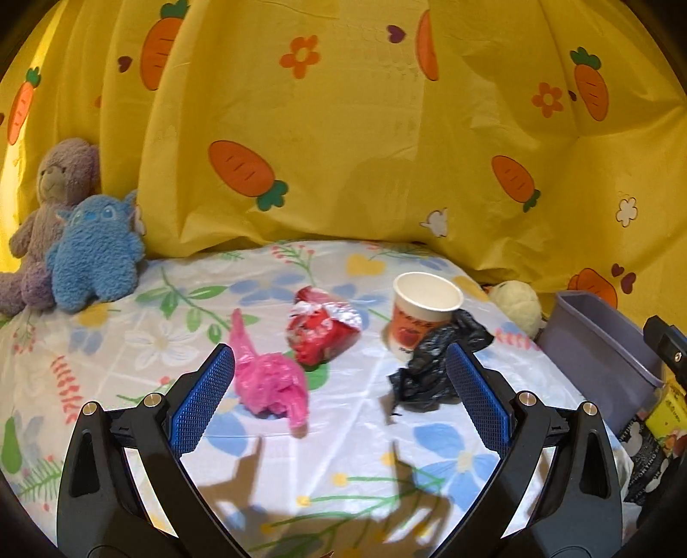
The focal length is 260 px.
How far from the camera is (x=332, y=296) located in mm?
305

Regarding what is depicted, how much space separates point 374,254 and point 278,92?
1.070 feet

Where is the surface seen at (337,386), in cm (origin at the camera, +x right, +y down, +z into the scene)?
(-0.2, 10.6, 23.0)

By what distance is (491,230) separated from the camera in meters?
0.511

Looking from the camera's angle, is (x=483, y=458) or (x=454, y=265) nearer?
(x=483, y=458)

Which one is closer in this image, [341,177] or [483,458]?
[483,458]

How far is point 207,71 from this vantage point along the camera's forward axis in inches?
10.63

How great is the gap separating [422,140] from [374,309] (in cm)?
25.1

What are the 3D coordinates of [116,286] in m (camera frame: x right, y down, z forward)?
(-0.330, 0.020, 0.279)

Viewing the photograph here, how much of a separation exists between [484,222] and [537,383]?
375mm

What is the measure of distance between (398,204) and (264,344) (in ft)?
0.952

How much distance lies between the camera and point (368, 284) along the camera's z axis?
382 mm

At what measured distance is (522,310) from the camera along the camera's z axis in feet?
1.310

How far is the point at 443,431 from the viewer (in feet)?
0.615

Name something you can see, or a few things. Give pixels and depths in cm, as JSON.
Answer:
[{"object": "black plastic bag", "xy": [434, 368], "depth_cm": 19.3}, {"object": "floral cloth", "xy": [343, 429], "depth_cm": 18.9}]

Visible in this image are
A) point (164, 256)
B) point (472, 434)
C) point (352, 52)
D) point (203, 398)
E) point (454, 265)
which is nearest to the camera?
point (203, 398)

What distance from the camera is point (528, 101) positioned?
345 mm

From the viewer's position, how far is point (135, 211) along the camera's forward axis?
0.333 metres
